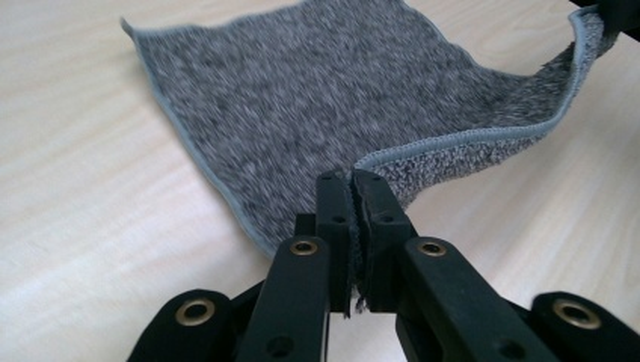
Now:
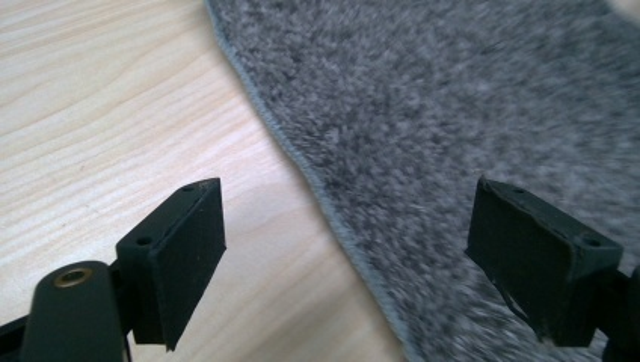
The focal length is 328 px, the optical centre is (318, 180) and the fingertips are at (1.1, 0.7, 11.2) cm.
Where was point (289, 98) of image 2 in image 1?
[215, 140]
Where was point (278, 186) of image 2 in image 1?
[210, 215]
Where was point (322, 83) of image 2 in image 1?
[243, 127]
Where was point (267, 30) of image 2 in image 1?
[198, 83]
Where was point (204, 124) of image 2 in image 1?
[145, 167]
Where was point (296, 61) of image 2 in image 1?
[222, 109]
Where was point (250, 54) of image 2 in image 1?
[182, 104]
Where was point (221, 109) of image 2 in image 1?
[159, 153]
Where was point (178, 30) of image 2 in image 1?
[119, 85]
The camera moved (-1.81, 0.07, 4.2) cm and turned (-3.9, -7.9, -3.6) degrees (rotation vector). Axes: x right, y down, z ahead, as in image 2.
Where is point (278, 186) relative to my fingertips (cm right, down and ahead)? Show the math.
Same point in image 1: (210, 215)
Lens distortion: small
Without the rotation = (210, 215) rotated by (3.9, 7.9, 3.6) degrees = (257, 187)
Disparity in x = 257 - 278 = -21 px
Pixels from centre = 257 - 318 = -61 px
Depth = (focal length * move right - pixels from centre * move ahead) / disparity = (328 * (-1.81) - (-61) * 4.2) / (-21) = (-593.68 - (-256.2)) / (-21) = -337.48 / (-21) = 16.1 cm
Right of the camera = (x - centre x) * depth / focal length = (278 - 318) * 16.1 / 328 = -2.0 cm
Down from the camera = (y - centre y) * depth / focal length = (186 - 180) * 16.1 / 328 = 0.3 cm
From the fingertips = (right, down, depth) - fingertips = (-2.0, 0.3, 16.1) - (1.1, 0.7, 11.2) = (-3.1, -0.4, 4.9) cm
Would the fingertips close on that exact spot? no
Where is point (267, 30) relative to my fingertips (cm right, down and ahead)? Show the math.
Same point in image 1: (198, 83)
Lens distortion: small
Without the rotation = (198, 83) rotated by (3.9, 7.9, 3.6) degrees = (252, 57)
Disparity in y = 57 - 30 = 27 px
Pixels from centre = 57 - 180 = -123 px
Depth = (focal length * move down - pixels from centre * move ahead) / disparity = (328 * 0.07 - (-123) * 4.2) / 27 = (22.96 - (-516.6)) / 27 = 539.56 / 27 = 20.0 cm
Right of the camera = (x - centre x) * depth / focal length = (267 - 318) * 20.0 / 328 = -3.1 cm
Down from the camera = (y - centre y) * depth / focal length = (30 - 180) * 20.0 / 328 = -9.1 cm
From the fingertips = (right, down, depth) - fingertips = (-3.1, -9.1, 20.0) - (1.1, 0.7, 11.2) = (-4.2, -9.8, 8.8) cm
Would the fingertips close on that exact spot? no
